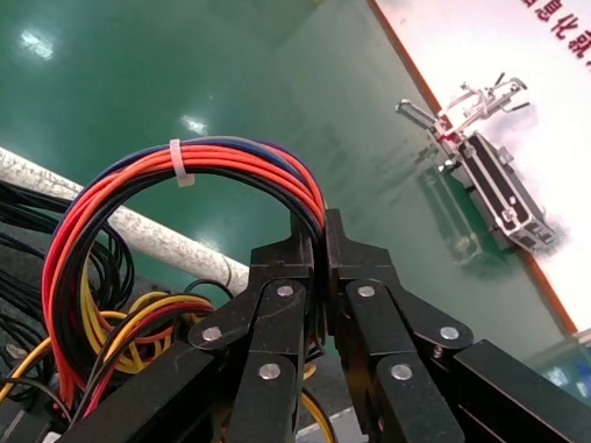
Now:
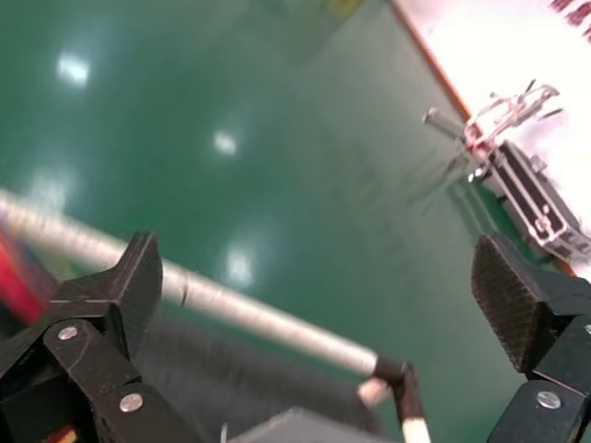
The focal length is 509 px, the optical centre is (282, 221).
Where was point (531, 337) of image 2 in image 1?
on the gripper
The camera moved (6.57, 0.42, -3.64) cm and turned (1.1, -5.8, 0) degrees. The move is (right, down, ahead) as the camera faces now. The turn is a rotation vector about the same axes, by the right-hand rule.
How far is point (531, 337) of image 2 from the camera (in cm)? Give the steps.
Match in image 1: it moves with the camera, so can't triangulate
Estimated depth: about 11.7 cm
